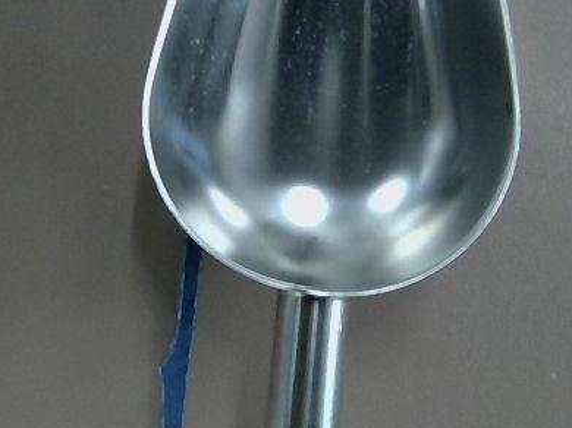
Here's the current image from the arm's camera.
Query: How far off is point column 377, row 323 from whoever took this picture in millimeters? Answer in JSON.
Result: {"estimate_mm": 224}
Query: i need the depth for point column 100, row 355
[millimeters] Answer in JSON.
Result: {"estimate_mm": 221}
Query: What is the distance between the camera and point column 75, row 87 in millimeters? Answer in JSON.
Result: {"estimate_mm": 216}
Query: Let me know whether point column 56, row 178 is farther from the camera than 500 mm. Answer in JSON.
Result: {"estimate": false}
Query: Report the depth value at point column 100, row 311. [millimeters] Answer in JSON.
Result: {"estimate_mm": 220}
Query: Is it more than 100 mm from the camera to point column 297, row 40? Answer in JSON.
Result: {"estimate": true}
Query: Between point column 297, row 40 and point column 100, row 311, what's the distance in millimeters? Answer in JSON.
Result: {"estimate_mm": 108}
